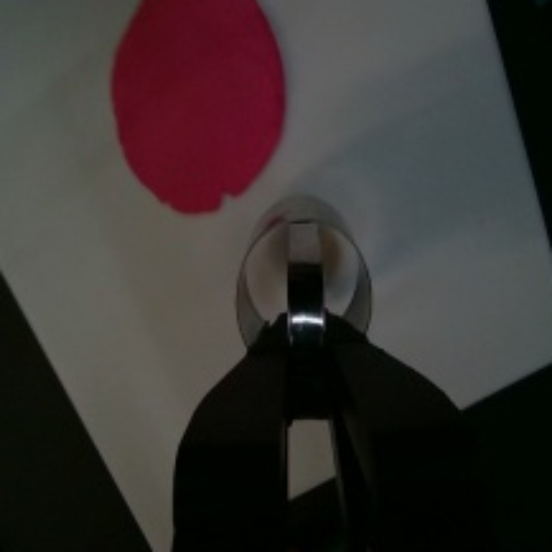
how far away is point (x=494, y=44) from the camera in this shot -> 0.186m, roughly.
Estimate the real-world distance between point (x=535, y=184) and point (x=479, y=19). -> 0.066m
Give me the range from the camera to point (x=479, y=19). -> It's about 0.184m away.
